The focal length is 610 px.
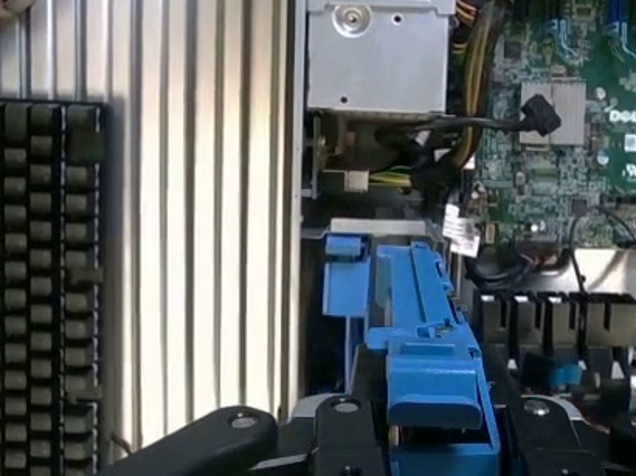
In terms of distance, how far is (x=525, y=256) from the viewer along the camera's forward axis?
0.421 m

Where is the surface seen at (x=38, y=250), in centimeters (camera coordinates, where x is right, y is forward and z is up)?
(-19.1, 44.1, -0.8)

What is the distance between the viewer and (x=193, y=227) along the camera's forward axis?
465mm

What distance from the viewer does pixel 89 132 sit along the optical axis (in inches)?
17.15

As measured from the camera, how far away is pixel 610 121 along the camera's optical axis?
0.403 meters

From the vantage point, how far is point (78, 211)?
1.425ft

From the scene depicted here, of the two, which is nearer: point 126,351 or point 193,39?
point 193,39

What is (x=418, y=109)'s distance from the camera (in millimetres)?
272

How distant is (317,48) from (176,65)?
0.686 feet

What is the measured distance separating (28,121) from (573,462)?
0.430 metres

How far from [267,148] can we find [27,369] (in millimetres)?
232

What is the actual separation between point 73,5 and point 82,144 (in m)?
0.105

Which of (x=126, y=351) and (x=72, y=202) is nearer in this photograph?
(x=72, y=202)

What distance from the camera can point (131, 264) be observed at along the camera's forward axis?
475 mm

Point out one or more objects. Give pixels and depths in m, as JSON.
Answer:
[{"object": "disk", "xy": [432, 352], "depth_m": 0.127}]

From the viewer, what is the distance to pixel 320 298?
1.046 feet

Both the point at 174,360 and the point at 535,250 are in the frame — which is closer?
the point at 535,250

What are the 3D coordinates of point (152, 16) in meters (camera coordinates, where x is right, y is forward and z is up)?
(-0.119, 0.445, 0.161)
